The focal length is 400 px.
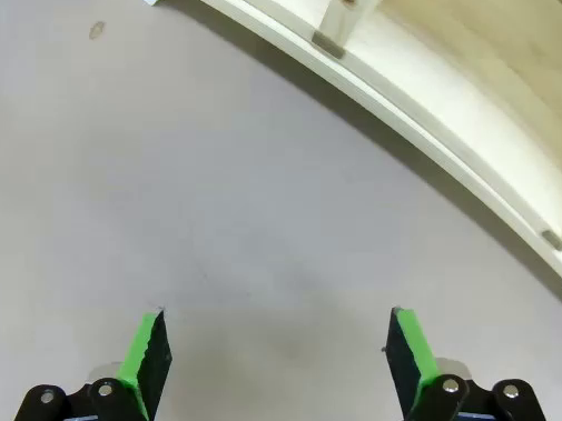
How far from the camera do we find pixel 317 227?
0.261 m

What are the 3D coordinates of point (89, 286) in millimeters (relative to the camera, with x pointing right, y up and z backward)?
(-122, -48, -233)

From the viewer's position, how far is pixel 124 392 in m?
0.092

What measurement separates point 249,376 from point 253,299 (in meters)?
0.050

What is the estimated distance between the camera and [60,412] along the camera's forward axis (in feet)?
0.274

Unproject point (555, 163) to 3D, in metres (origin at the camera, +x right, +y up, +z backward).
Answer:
(0.184, 0.031, -0.224)

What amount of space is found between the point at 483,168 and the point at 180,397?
0.235m

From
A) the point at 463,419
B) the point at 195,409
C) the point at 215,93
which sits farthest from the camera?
the point at 215,93

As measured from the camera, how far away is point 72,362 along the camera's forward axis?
0.734ft

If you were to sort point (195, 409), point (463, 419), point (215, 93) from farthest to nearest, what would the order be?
point (215, 93), point (195, 409), point (463, 419)

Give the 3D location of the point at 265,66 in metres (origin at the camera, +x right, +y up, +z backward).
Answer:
(-0.011, 0.102, -0.273)

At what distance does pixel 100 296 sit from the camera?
23.4 cm

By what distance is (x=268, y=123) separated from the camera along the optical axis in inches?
10.49

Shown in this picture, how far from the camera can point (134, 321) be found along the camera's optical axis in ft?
0.770

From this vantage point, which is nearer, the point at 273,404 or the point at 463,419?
the point at 463,419

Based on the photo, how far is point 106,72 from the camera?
10.03 inches

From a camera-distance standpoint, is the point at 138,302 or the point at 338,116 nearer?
the point at 138,302

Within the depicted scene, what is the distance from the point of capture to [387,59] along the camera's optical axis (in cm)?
21.1

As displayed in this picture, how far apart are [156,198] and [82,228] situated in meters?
0.053

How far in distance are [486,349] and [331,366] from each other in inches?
4.98

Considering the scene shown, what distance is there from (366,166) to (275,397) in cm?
16.7

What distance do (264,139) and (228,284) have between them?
0.098 metres
